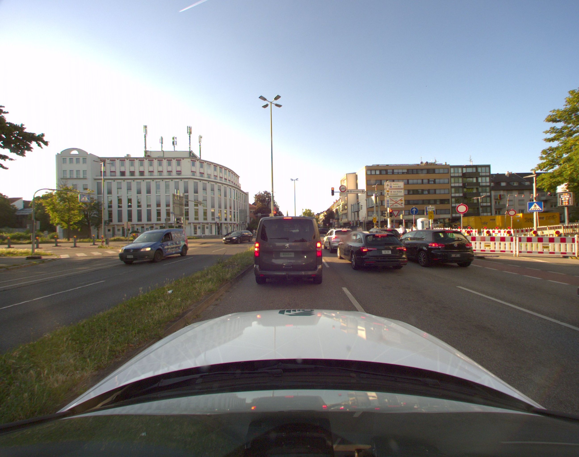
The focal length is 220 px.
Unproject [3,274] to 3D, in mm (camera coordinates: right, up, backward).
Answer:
(-14029, -2240, -10496)

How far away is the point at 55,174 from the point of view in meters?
54.7

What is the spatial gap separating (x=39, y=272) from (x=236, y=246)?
12.2m

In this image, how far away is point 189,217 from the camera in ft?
188

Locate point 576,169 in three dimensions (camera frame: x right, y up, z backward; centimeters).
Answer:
(1785, 360, -1367)

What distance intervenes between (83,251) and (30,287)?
23.0 meters

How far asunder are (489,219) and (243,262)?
42.7 m

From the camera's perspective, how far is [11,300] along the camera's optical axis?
526cm

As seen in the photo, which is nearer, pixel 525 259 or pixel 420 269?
pixel 420 269

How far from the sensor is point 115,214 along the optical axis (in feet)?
183

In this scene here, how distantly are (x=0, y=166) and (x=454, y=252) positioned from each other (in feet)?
70.4

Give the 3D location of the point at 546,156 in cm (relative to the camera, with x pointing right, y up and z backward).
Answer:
(1903, 523, -1631)

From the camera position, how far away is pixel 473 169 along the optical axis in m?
60.5

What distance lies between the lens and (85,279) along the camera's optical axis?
7.70m

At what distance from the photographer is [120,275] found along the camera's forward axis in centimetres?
799

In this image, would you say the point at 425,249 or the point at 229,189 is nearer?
the point at 425,249

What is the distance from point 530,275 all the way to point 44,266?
22831 millimetres

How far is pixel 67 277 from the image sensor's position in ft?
27.4

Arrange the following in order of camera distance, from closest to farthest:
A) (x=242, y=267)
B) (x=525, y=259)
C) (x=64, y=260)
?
(x=242, y=267) → (x=525, y=259) → (x=64, y=260)

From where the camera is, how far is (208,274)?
6.59 meters

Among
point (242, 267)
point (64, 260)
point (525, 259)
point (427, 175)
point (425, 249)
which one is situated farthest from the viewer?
point (427, 175)

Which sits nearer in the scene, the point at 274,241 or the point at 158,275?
the point at 274,241

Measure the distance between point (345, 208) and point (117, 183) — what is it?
62877 millimetres
